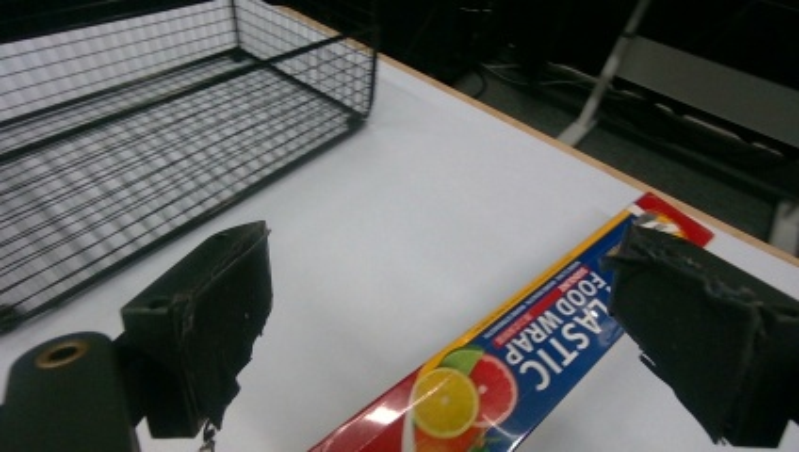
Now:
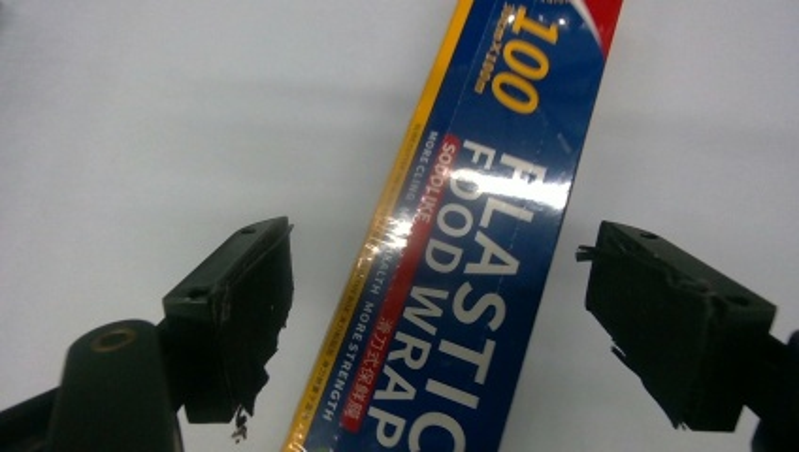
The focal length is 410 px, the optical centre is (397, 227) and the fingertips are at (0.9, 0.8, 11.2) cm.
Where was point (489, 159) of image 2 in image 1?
[600, 285]
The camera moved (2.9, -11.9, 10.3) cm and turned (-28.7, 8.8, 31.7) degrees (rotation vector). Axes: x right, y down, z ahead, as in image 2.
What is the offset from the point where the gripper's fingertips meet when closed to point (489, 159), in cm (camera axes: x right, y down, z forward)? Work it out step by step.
In image 1: (600, 285)
Lens distortion: small
Without the rotation = (600, 285) rotated by (28.7, -8.8, -31.7) degrees = (489, -23)
Shift in y = -23 − 159 = -182 px
Pixels from centre = -23 − 227 = -250 px
Depth = (focal length × move down − pixels from centre × move ahead) / shift = (410 × (-11.9) − (-250) × 10.3) / (-182) = (-4879 − (-2575)) / (-182) = -2304 / (-182) = 12.7 cm
Right of the camera = (x − centre x) × depth / focal length = (489 − 397) × 12.7 / 410 = 2.8 cm
Down from the camera = (y − centre y) × depth / focal length = (159 − 227) × 12.7 / 410 = -2.1 cm
Offset = (right, down, depth) − fingertips = (2.8, -2.1, 12.7) − (0.9, 0.8, 11.2) = (1.9, -2.9, 1.5) cm
If I closed now, would that point be between the fingertips? no
